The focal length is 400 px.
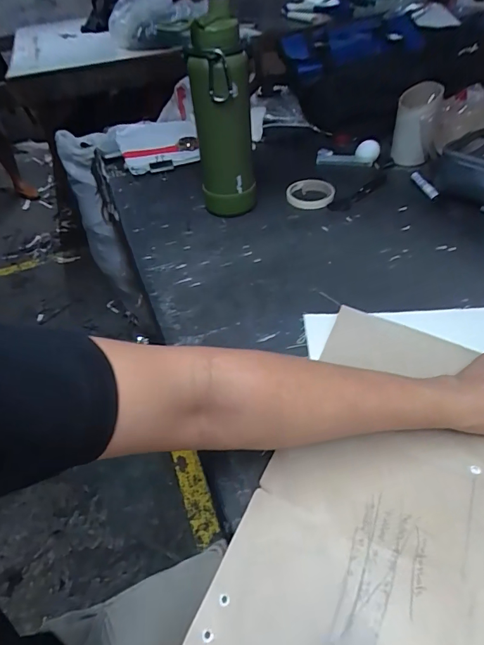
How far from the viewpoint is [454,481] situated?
356mm

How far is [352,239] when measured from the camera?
65.0 cm

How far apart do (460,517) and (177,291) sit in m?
0.42

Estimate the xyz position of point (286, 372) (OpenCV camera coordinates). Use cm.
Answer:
(3.4, 3.8, 30.5)

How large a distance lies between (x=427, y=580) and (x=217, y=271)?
447mm

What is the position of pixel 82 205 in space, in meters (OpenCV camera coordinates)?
(-0.504, -0.369, 1.277)

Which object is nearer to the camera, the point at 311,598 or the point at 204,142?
the point at 311,598

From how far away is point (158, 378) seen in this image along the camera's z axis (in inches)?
10.40

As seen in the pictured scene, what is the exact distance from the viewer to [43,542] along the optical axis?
1220 mm

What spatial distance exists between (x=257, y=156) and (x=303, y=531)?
2.902 ft

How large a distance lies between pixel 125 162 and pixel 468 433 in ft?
2.93

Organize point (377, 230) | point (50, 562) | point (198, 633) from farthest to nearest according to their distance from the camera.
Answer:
point (50, 562)
point (377, 230)
point (198, 633)

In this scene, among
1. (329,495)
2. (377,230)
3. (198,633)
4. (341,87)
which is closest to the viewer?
(198,633)

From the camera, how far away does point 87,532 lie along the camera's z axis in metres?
1.22

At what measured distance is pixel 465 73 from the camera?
95.0 cm

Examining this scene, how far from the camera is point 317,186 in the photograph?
0.76 meters

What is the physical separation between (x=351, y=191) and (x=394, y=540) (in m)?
0.61

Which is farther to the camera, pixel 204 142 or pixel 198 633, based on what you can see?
pixel 204 142

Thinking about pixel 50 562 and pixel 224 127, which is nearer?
pixel 224 127

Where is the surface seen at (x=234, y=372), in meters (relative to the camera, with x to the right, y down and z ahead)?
(-0.006, 0.036, 0.294)

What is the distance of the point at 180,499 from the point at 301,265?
0.93 metres

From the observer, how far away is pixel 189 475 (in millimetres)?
1289

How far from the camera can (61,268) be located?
2.52 m
